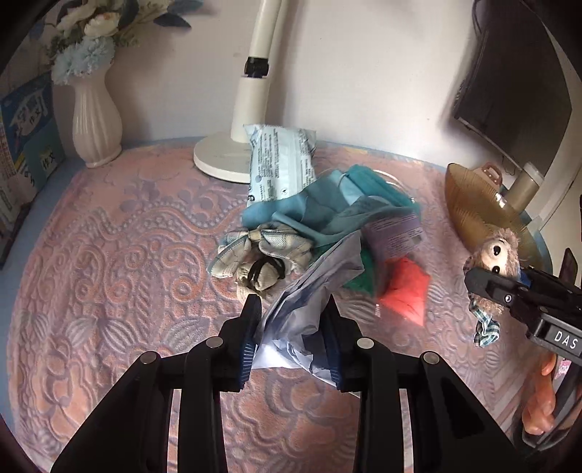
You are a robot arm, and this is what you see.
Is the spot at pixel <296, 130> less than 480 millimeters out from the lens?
yep
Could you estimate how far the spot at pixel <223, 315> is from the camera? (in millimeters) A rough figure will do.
~153 millimeters
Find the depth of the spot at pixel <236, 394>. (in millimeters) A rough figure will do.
~118 millimeters
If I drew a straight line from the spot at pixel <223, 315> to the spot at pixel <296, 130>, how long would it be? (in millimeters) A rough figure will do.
~201 millimeters
